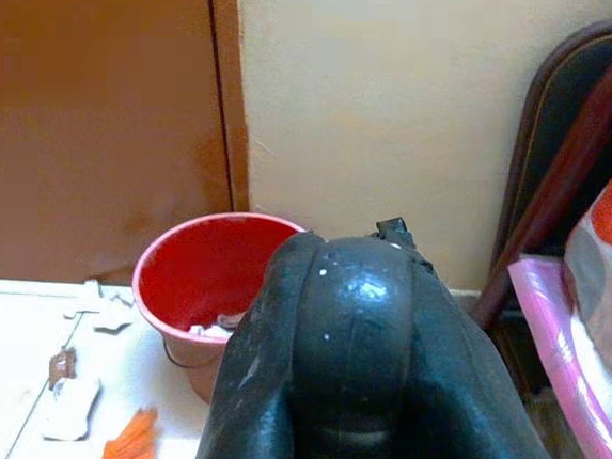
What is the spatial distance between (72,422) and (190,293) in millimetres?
304

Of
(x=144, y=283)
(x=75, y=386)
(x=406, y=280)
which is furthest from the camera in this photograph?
(x=75, y=386)

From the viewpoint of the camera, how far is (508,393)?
61 mm

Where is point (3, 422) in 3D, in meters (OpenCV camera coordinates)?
(-0.550, 0.351, 0.808)

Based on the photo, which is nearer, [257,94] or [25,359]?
[257,94]

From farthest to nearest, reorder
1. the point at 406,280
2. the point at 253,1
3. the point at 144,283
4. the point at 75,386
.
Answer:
the point at 75,386
the point at 144,283
the point at 253,1
the point at 406,280

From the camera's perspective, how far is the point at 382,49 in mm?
613

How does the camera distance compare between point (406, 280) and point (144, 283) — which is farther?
point (144, 283)

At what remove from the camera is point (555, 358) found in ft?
1.81

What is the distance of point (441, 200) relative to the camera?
784 mm

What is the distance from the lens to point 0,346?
2.995 feet

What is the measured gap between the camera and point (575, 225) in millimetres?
617

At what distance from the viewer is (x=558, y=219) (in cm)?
62.2

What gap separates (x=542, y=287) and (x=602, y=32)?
0.34m

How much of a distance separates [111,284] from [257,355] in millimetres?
1059

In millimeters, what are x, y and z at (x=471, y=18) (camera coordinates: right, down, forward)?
(224, -285, 576)

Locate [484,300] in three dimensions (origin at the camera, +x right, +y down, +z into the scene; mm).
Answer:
(321, 127, 779)

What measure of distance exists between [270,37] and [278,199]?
29.5cm

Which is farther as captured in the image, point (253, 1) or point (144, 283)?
point (144, 283)

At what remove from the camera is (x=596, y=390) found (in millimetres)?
512

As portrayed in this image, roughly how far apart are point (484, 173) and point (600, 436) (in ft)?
1.36

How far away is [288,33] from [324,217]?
34.5 centimetres

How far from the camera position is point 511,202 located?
701 millimetres
